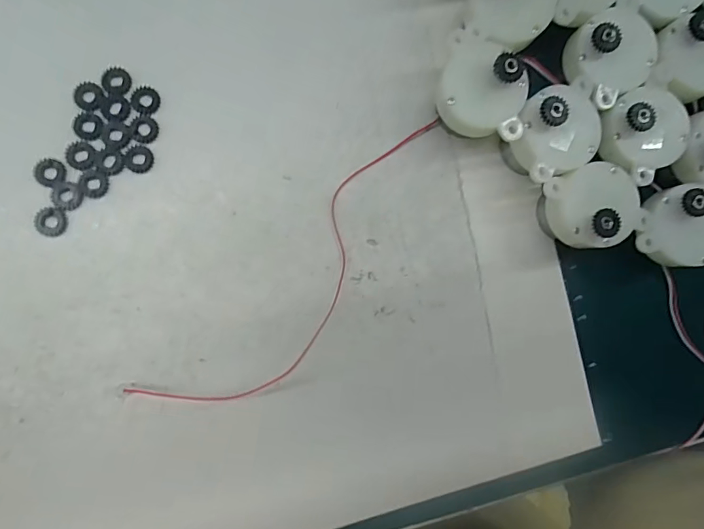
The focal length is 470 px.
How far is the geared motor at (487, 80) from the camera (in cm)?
18.1
